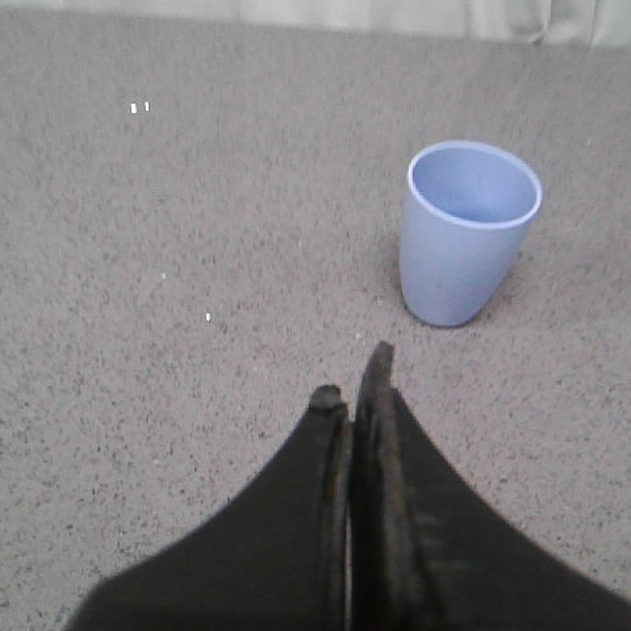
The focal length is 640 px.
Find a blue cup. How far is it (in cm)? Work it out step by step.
Position in the image: (472, 203)
Endpoints: (457, 325), (480, 143)
Span in pixels = √((480 - 457)² + (325 - 143)²) = 183 px
Actual span ≈ 11.9 cm
Distance from the camera = focal length · actual span / span in pixels = 640 · 11.9 / 183 = 41.6 cm
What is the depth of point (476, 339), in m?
0.430
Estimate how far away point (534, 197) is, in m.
0.376
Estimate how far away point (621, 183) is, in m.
0.568
